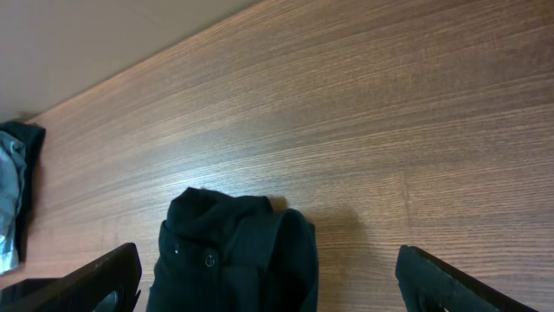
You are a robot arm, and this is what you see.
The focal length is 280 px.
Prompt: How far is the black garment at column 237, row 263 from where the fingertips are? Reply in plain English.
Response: The gap between the jaw tips and the black garment at column 237, row 263 is about 21.0 centimeters.

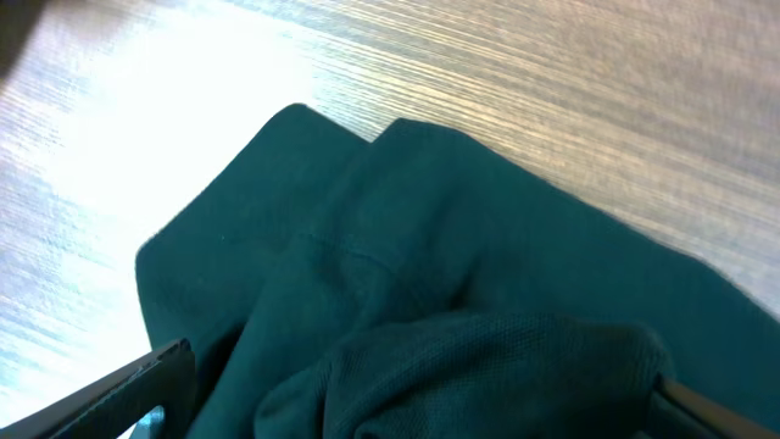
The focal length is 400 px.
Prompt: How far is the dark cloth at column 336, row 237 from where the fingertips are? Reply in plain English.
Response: The gap between the jaw tips and the dark cloth at column 336, row 237 is about 8.8 centimeters.

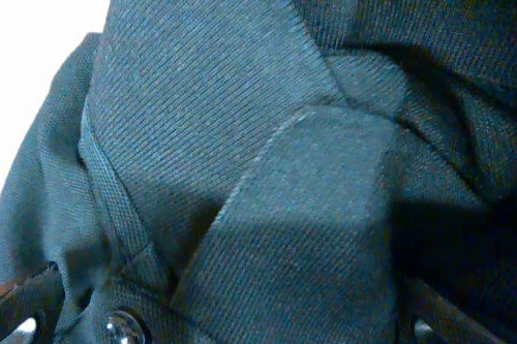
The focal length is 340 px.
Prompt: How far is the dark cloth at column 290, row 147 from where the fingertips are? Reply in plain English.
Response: The gap between the jaw tips and the dark cloth at column 290, row 147 is about 4.4 centimeters.

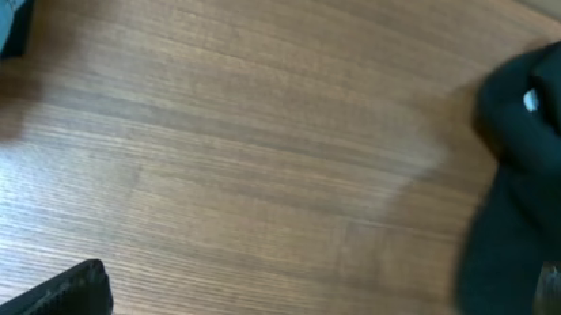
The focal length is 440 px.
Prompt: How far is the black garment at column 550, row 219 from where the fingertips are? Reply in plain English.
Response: The gap between the jaw tips and the black garment at column 550, row 219 is about 41.0 centimeters.

